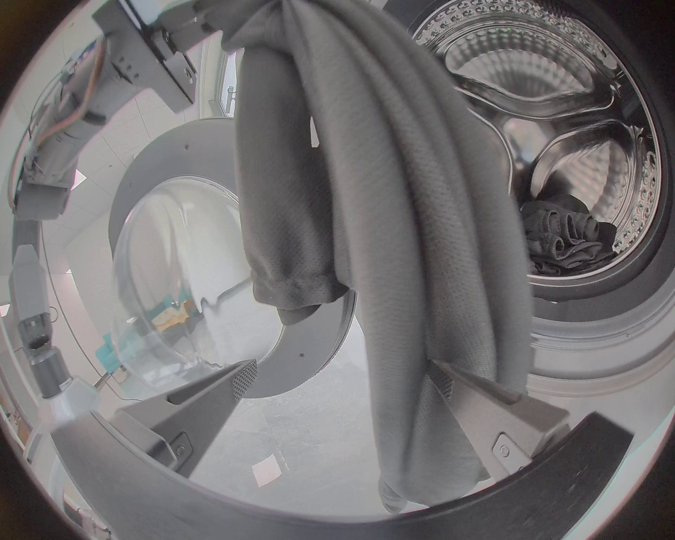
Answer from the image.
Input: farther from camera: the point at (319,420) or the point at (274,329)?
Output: The point at (319,420).
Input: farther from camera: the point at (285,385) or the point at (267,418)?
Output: The point at (267,418).
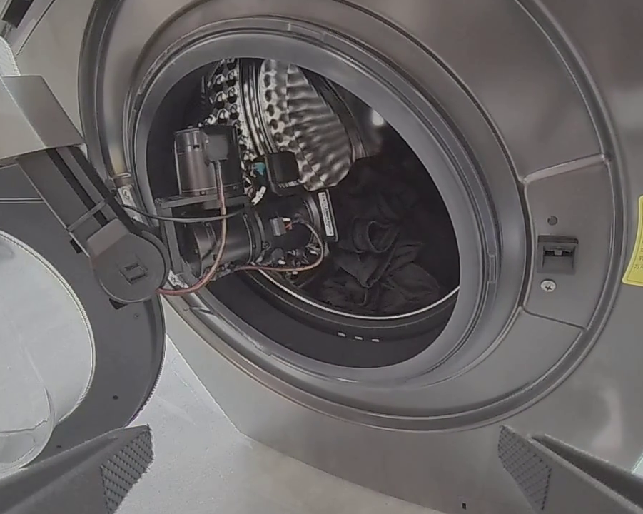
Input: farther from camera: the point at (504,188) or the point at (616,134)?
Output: The point at (504,188).
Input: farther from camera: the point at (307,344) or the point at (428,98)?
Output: The point at (307,344).
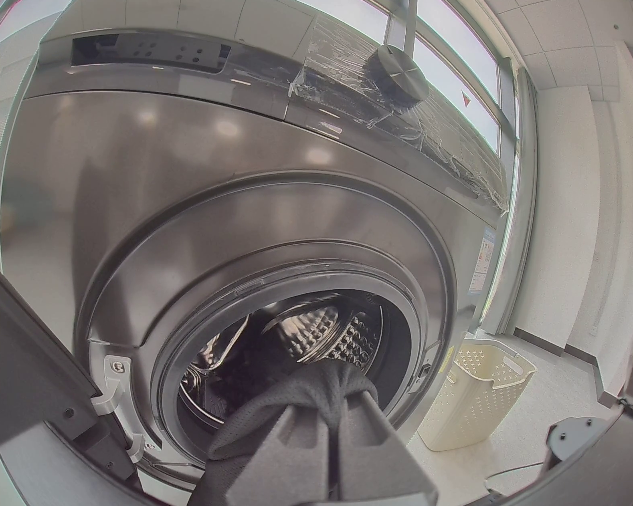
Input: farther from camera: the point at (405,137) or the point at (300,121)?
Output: The point at (405,137).
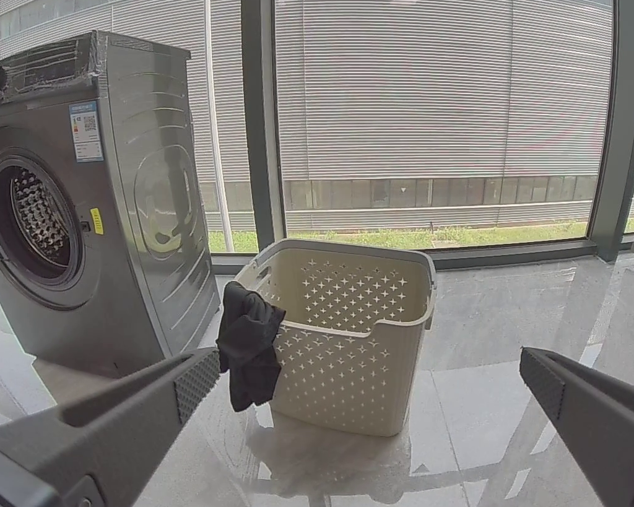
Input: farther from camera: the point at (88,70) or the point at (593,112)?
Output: The point at (593,112).
